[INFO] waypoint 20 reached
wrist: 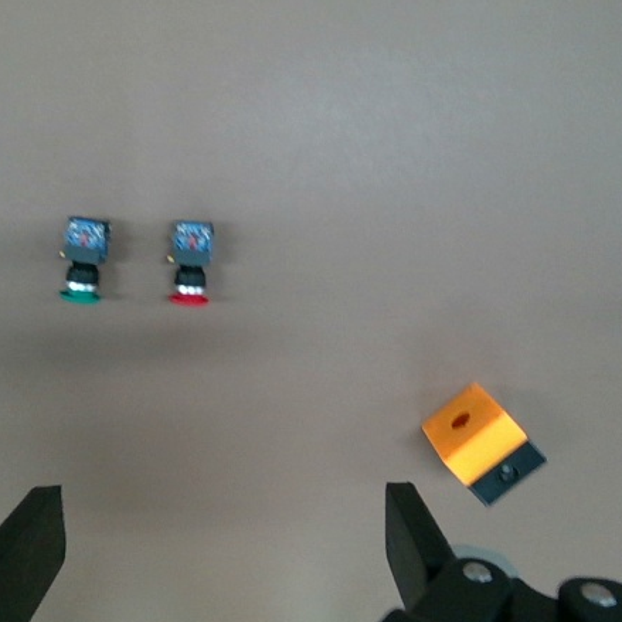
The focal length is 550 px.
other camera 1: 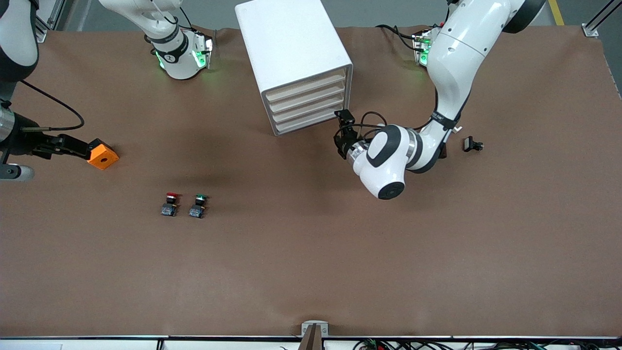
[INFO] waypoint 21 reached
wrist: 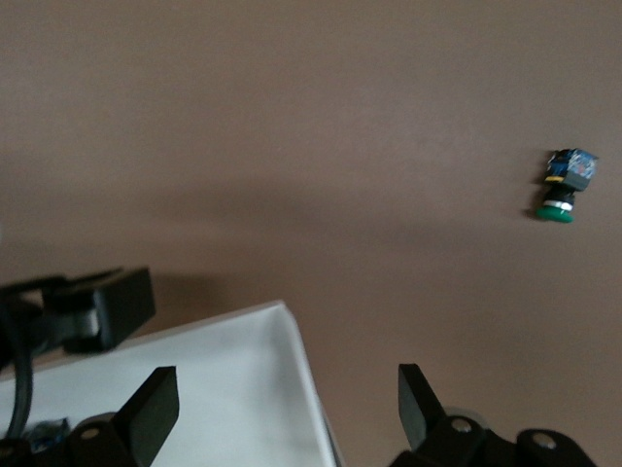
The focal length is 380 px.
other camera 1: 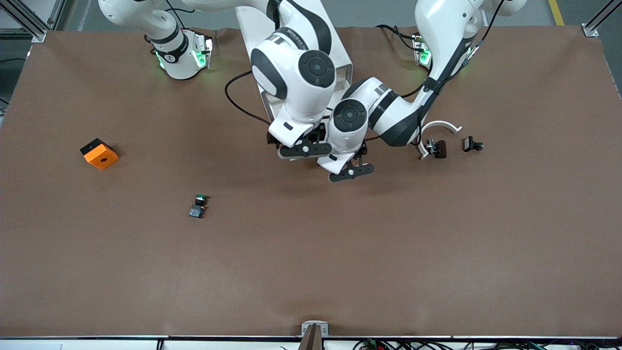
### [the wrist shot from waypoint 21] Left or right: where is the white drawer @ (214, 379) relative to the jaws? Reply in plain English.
Left!

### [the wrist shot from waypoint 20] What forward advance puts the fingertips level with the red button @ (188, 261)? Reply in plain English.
That'd be 34.5 centimetres.

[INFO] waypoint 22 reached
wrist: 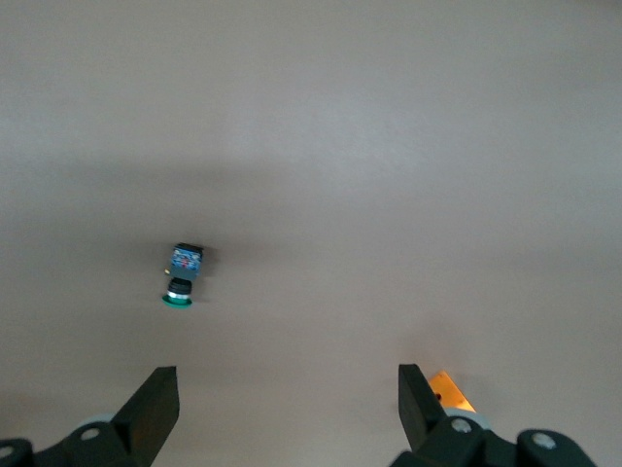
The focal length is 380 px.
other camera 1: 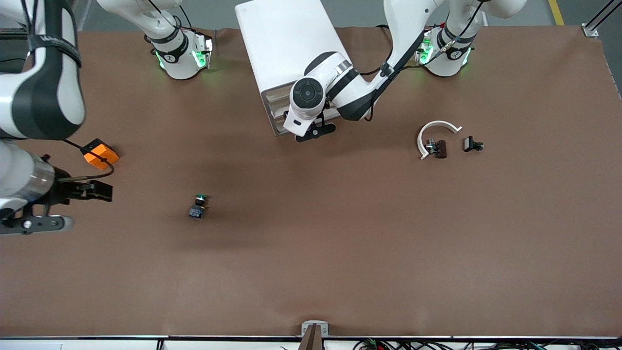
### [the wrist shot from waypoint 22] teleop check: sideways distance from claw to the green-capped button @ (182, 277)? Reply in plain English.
That's 15.2 centimetres to the left.

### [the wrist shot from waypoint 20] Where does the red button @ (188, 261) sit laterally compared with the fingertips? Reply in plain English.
Just about 5.2 centimetres to the left.

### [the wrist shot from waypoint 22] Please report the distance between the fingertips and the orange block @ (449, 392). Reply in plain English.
About 44.2 centimetres.

